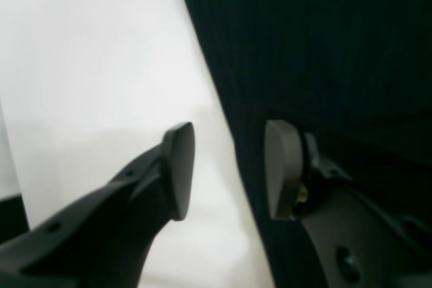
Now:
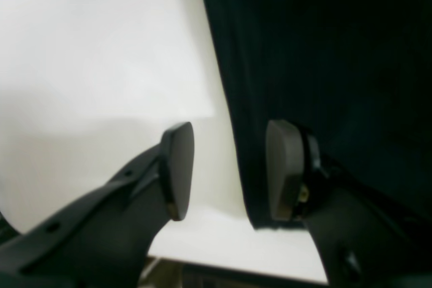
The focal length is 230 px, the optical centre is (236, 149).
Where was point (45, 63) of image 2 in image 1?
[92, 182]
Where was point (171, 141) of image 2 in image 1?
on the gripper
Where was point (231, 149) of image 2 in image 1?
[264, 260]
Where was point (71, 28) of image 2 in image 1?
[115, 156]
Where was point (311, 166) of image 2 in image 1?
on the gripper
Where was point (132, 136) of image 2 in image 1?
[173, 245]
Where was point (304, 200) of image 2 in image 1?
on the gripper
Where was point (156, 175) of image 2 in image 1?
on the gripper
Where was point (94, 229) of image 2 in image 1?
on the gripper
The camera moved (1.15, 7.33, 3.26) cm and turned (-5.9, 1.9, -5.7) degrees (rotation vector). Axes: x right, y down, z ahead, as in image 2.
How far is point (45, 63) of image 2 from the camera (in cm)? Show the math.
In image 1: (92, 182)
Lens distortion: small
Without the rotation = (92, 182) rotated by (5.9, -1.9, 5.7) degrees = (81, 144)
Disparity in y = 144 − 63 = 81 px
Pixels from centre = 144 − 149 = -5 px
Depth = (focal length × move down − pixels from centre × move ahead) ÷ disparity = (230 × 7.33 − (-5) × 3.26) ÷ 81 = (1685.9 − (-16.3)) ÷ 81 = 1702.2 ÷ 81 = 21.0 cm
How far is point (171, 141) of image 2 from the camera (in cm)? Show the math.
In image 1: it moves with the camera, so can't triangulate
Estimated depth ≈ 9.0 cm
